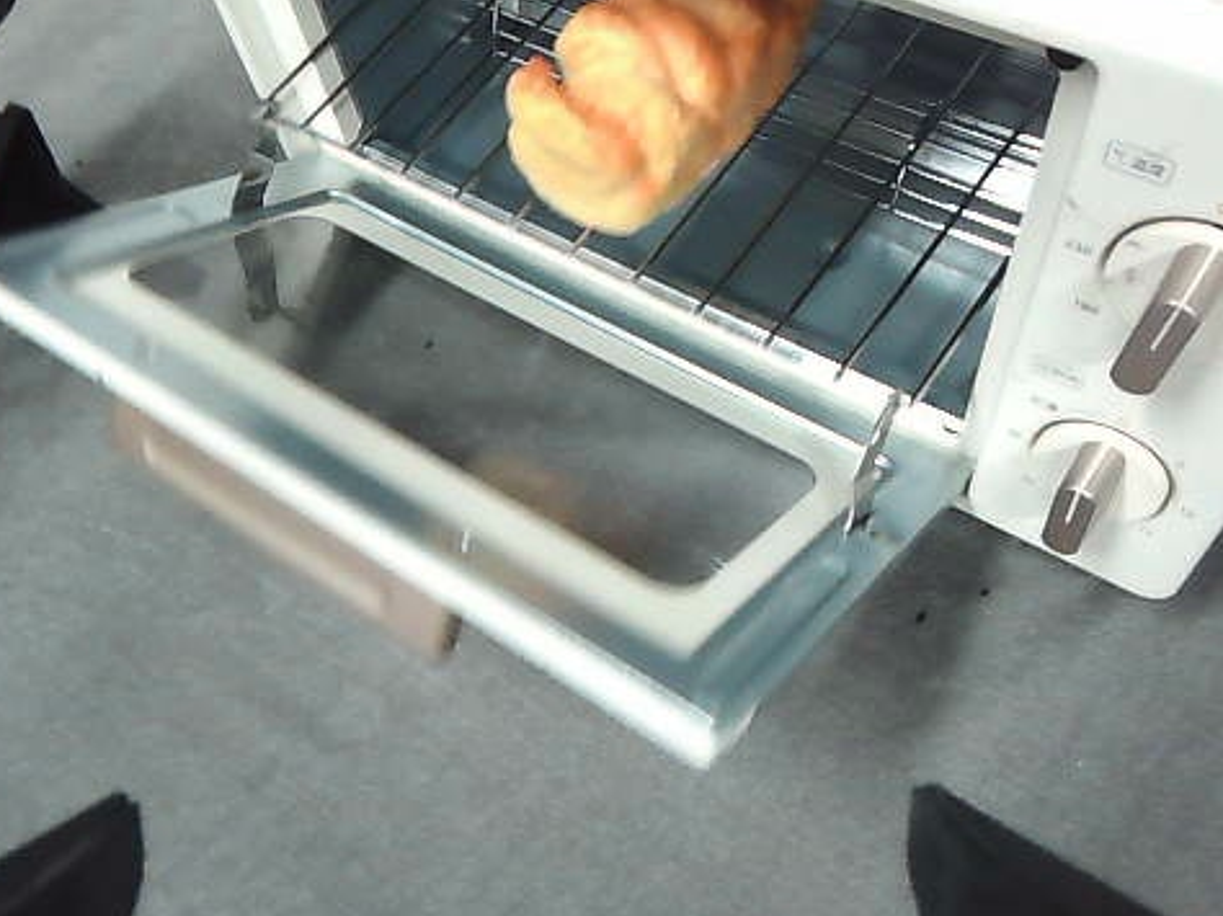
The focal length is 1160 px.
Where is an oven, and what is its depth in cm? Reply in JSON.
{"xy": [919, 267], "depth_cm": 42.2}
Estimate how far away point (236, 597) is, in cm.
43.2
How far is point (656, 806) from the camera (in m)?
0.370
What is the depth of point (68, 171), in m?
0.557
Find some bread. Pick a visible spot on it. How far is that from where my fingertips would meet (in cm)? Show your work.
Where the fingertips would meet: at (533, 827), depth ≈ 12.3 cm
Bread: at (677, 63), depth ≈ 32.8 cm
Ahead = object depth − fingertip depth = 32.8 − 12.3 = 20.5 cm
Right of the fingertips ≈ 4.2 cm
Down from the fingertips ≈ -16.6 cm
Distance = √(ahead² + right² + down²) = √(20.5² + 4.2² + (-16.6)²) = 26.7 cm
